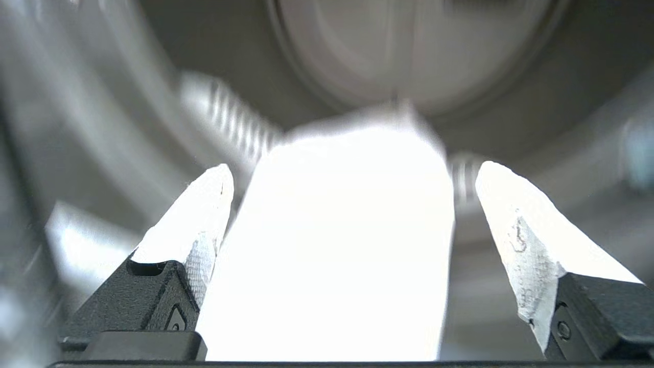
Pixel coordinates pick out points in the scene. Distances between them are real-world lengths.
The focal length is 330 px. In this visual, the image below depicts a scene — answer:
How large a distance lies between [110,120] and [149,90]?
0.166 ft

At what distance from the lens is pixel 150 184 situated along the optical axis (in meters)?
0.312

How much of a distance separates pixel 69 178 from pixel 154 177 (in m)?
0.088

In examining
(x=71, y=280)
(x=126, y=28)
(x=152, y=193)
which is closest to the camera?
(x=126, y=28)

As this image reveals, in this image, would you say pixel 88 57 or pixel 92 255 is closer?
pixel 88 57

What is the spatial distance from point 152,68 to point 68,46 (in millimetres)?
68

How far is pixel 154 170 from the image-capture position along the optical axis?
30.9cm

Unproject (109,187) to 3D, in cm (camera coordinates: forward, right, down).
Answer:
(31.2, -20.7, 0.4)

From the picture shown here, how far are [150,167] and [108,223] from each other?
0.082m

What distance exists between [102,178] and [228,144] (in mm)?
125

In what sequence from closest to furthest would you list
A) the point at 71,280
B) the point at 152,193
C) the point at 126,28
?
the point at 126,28 < the point at 152,193 < the point at 71,280

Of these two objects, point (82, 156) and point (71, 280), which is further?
point (71, 280)

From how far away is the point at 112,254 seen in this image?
355 mm

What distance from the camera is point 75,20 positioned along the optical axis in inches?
10.12

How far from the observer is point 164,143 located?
0.298 meters

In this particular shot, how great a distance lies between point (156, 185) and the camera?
0.312m

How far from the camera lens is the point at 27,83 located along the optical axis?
27.9cm

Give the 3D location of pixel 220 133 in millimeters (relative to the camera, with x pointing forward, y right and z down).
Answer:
(297, -96, -45)

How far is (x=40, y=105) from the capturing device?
0.285 meters

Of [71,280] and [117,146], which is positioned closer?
[117,146]

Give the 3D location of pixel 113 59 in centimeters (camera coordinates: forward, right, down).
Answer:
(26.8, -17.5, -10.1)

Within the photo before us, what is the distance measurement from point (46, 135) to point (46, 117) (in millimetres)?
19

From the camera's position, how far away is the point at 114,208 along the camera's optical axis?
32.2cm
